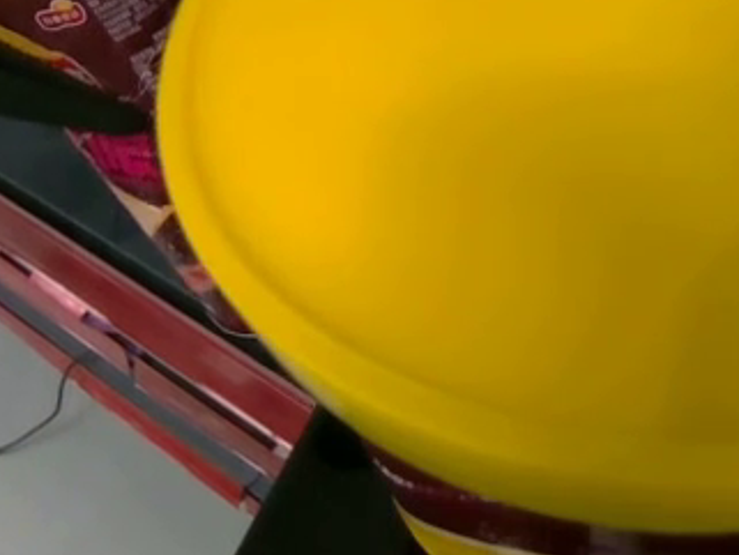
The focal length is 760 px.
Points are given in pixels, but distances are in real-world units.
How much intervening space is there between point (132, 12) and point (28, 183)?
286 millimetres

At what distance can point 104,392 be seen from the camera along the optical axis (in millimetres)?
1484

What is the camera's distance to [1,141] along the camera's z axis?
52.8 cm

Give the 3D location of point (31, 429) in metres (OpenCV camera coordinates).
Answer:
(-0.620, 0.285, 1.566)

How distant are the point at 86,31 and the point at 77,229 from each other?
0.241m

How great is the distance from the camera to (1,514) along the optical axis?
150.2 cm

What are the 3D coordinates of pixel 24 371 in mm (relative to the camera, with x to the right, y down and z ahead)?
(-660, 185, 1636)

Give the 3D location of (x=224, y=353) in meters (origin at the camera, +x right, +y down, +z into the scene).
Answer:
(-0.069, 0.038, 0.396)

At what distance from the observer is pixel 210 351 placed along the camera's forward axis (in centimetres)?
40.3

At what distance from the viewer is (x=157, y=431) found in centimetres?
140.8

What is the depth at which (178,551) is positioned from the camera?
52.92 inches

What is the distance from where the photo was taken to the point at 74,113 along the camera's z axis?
0.257 meters

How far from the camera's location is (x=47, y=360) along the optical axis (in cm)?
162.1

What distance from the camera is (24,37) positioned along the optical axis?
0.800ft
